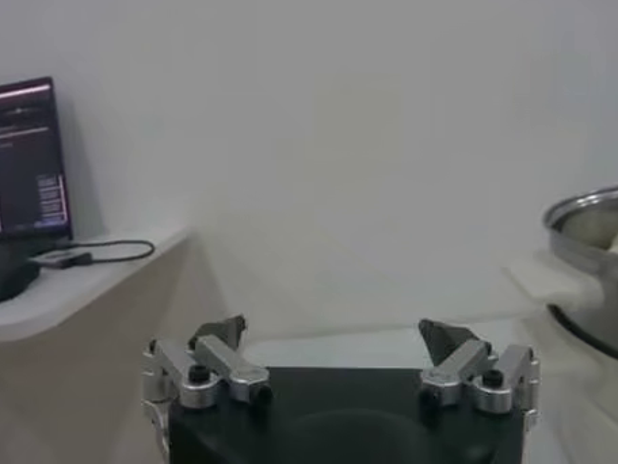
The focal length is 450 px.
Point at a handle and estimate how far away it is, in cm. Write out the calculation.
Location: (550, 282)
Opposite edges: (516, 262), (593, 306)
Size in the image = √((593 - 516)² + (306 - 262)²) = 89 px
Real size ≈ 6.8 cm
Depth = focal length · real size / size in the image = 450 · 6.8 / 89 = 34.4 cm
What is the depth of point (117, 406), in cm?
81.1
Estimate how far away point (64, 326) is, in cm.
79.3
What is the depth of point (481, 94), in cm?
62.7
